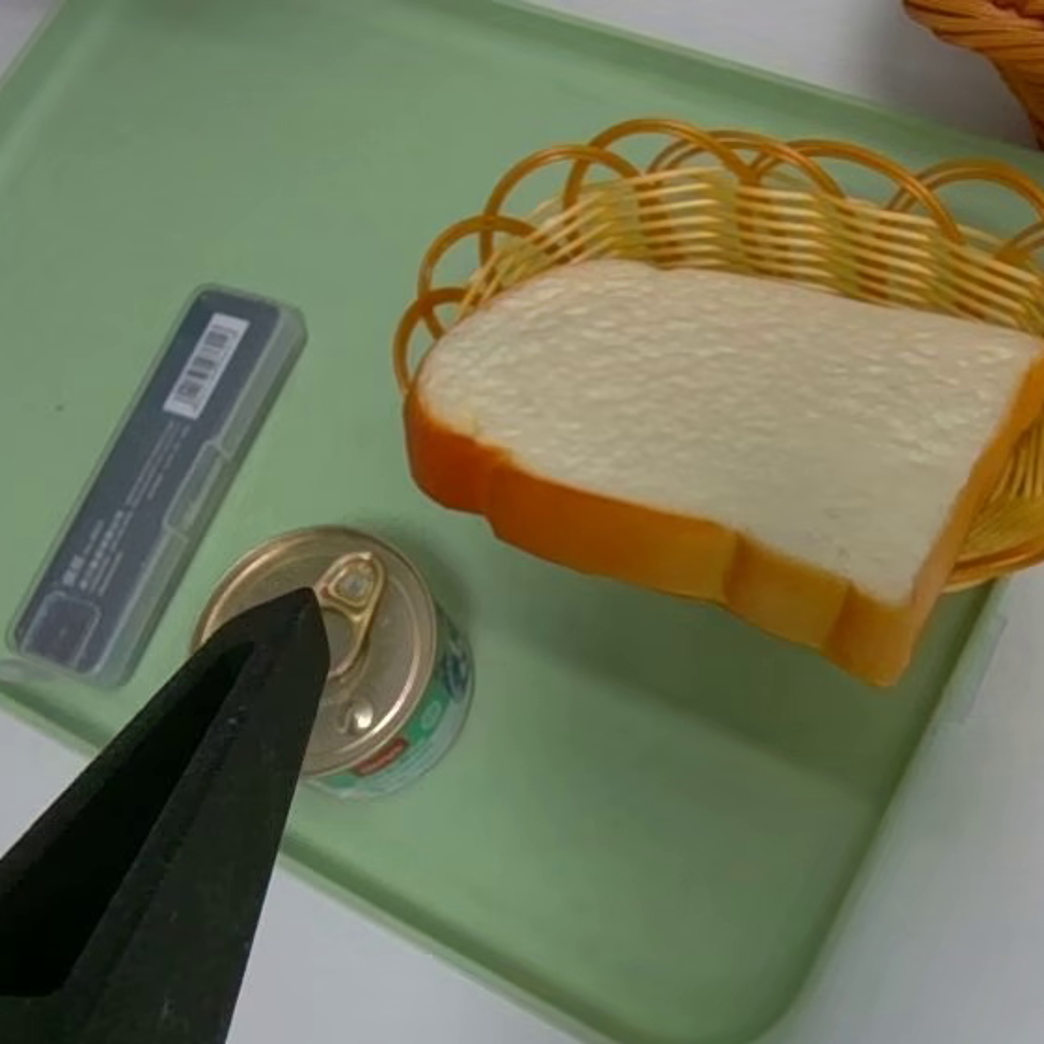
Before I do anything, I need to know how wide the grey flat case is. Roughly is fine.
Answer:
0.04 m.
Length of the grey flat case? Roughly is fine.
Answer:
0.13 m.
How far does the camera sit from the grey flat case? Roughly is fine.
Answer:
0.35 m.
